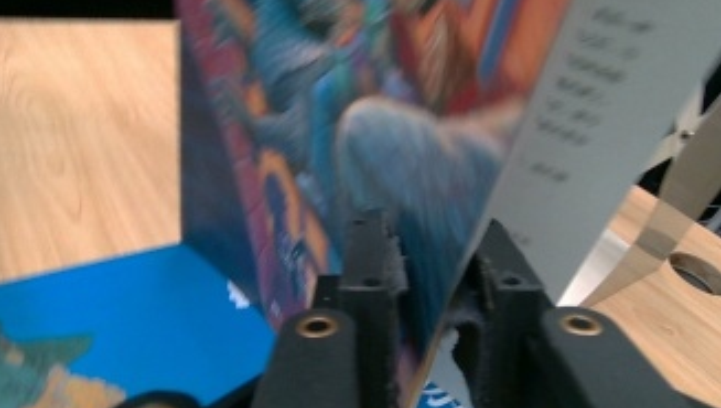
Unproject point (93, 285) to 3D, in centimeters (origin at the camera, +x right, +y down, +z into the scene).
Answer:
(-11.7, 3.6, 21.2)

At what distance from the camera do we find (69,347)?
0.18 m

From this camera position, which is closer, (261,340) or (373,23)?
(373,23)

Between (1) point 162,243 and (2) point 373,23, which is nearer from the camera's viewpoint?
(2) point 373,23

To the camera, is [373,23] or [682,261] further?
[682,261]

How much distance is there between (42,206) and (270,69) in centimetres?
21.5

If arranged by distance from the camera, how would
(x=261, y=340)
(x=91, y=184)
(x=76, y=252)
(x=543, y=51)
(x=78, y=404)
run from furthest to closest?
(x=91, y=184) → (x=76, y=252) → (x=261, y=340) → (x=78, y=404) → (x=543, y=51)

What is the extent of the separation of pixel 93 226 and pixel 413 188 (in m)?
0.25

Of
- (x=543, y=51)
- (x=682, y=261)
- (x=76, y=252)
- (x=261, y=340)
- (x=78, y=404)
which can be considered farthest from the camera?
(x=682, y=261)

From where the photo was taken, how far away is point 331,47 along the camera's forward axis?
0.12 metres

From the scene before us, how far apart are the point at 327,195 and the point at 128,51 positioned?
0.42 metres

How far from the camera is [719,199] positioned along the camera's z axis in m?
1.71

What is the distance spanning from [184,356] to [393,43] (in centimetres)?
15.4

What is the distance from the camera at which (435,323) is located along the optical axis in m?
0.09

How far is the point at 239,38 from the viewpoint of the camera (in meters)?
0.16

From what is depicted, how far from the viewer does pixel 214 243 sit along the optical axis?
8.81 inches

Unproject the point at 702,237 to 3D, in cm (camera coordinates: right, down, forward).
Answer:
(31.4, 3.0, 42.4)

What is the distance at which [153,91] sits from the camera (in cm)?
42.6

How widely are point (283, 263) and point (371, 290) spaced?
11.6cm

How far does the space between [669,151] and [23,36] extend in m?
0.57

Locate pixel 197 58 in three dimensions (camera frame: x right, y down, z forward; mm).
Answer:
(-62, -55, 184)

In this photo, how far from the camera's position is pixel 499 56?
0.08 m

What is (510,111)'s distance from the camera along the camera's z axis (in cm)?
7.7
